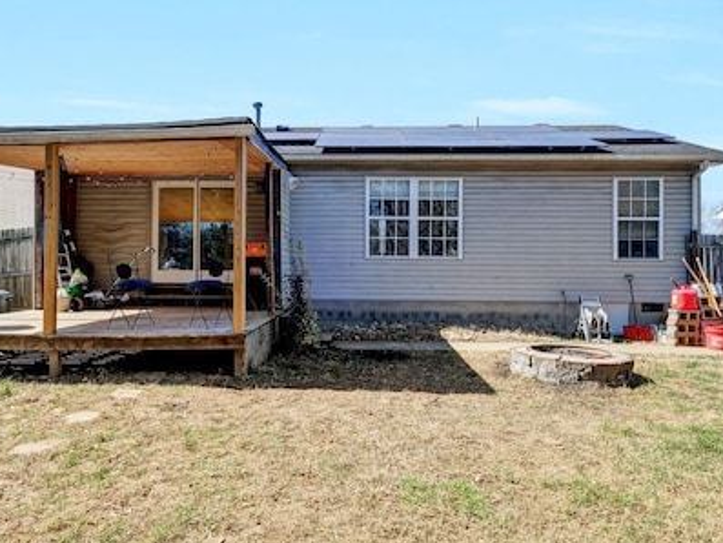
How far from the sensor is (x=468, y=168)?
10.9m

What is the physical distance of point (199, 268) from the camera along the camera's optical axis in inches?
404

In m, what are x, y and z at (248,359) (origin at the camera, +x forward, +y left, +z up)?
(6.72, 1.30, -1.01)

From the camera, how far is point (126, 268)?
976cm

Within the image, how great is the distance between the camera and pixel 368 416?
506 cm

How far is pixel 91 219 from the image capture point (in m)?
10.3

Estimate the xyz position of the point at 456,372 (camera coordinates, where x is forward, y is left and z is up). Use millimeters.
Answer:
(7159, -1112, -1198)

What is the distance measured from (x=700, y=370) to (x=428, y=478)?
5473 millimetres

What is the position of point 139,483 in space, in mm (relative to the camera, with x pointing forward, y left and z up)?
(3371, 1294, -1232)

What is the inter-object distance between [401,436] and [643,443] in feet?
5.83

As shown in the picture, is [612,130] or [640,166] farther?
[612,130]

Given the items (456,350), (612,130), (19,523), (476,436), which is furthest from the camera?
(612,130)

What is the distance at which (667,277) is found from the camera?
11.0 metres

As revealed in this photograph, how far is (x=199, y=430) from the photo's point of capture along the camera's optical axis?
4463 mm

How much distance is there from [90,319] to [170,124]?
3394mm

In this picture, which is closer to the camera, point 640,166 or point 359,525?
point 359,525

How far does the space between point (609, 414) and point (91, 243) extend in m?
8.72

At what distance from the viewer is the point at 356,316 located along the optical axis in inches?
429

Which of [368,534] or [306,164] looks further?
[306,164]

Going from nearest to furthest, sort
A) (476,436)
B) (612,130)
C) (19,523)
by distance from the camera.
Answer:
(19,523) < (476,436) < (612,130)

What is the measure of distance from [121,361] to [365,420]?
157 inches

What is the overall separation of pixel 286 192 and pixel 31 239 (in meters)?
5.33

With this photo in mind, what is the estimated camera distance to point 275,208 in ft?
29.7
